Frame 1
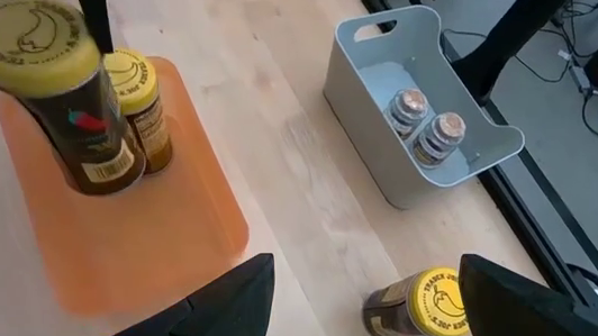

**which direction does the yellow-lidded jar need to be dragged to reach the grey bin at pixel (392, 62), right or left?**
Right.

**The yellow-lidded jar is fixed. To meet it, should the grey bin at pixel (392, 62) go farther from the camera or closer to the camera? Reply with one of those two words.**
Closer.

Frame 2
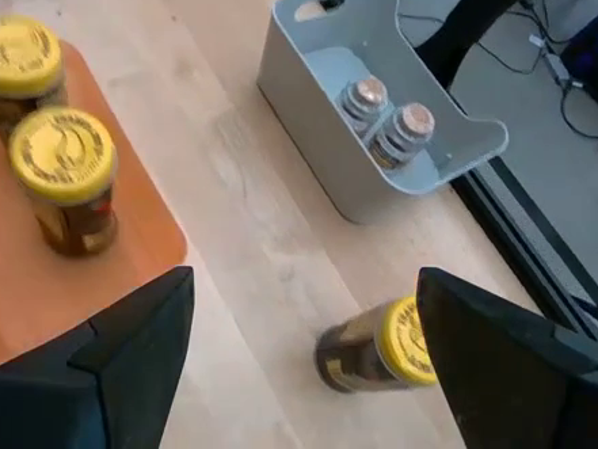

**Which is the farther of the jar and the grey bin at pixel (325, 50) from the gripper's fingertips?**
The grey bin.

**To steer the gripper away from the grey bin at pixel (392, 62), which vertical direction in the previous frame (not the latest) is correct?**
Down.

